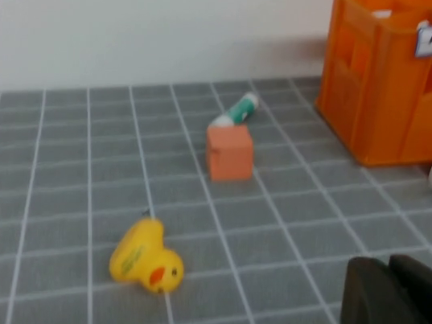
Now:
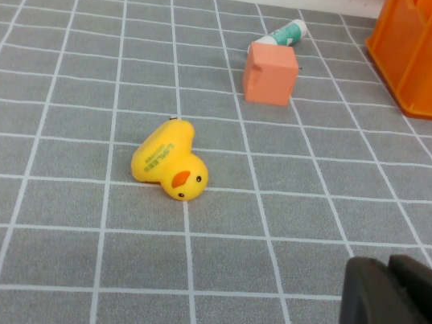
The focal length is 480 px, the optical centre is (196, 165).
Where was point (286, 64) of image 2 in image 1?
[241, 144]
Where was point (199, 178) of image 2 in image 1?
[174, 271]
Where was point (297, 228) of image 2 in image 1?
[276, 301]
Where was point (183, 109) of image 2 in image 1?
[154, 200]
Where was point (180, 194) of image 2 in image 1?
[160, 289]
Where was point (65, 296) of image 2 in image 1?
out of view
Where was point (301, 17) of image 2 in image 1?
[253, 88]
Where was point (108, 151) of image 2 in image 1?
[87, 257]
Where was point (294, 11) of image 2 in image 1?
[246, 84]
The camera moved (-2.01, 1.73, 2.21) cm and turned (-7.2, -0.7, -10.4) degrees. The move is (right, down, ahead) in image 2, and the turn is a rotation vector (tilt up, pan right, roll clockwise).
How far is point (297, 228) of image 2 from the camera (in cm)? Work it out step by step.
Match in image 1: (276, 301)
Lens distortion: small
Without the rotation = (276, 301) rotated by (7.2, 0.7, 10.4) degrees = (260, 251)
Parallax in x = 260 - 297 = -37 px
Pixels from centre = 260 - 196 = 64 px
Depth = (focal length · move right - pixels from centre · move ahead) / parallax = (480 · (-2.01) - 64 · 2.21) / (-37) = (-964.8 - 141.44) / (-37) = -1106.24 / (-37) = 29.9 cm
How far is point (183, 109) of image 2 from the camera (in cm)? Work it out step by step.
Match in image 1: (154, 200)
Lens distortion: small
Without the rotation = (154, 200) rotated by (7.2, 0.7, 10.4) degrees = (160, 132)
Parallax in x = 160 - 183 = -23 px
Pixels from centre = 160 - 196 = -36 px
Depth = (focal length · move right - pixels from centre · move ahead) / parallax = (480 · (-2.01) - (-36) · 2.21) / (-23) = (-964.8 - (-79.56)) / (-23) = -885.24 / (-23) = 38.5 cm
